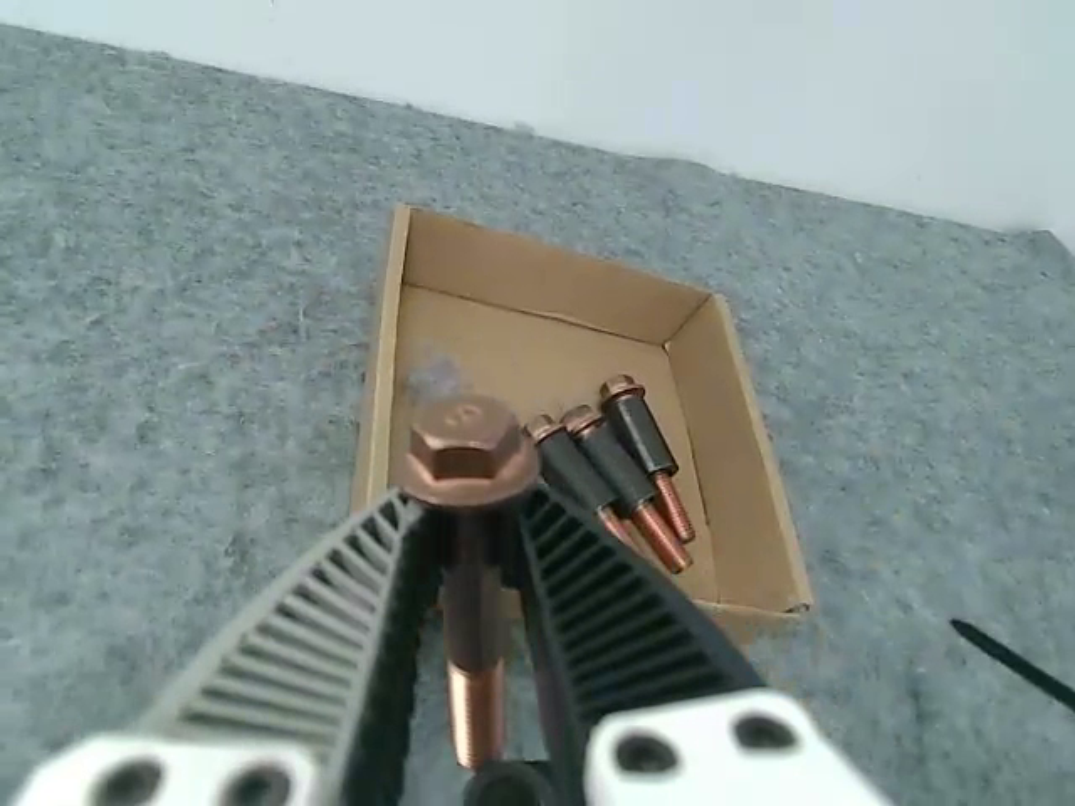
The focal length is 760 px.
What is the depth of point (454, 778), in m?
0.23
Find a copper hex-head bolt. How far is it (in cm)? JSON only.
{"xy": [625, 407], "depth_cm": 34.3}
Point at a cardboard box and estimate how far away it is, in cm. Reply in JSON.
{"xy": [531, 319], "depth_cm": 39.0}
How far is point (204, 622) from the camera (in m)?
0.23
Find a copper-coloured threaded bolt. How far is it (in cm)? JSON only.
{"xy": [647, 519], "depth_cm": 31.4}
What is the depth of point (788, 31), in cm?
50.1
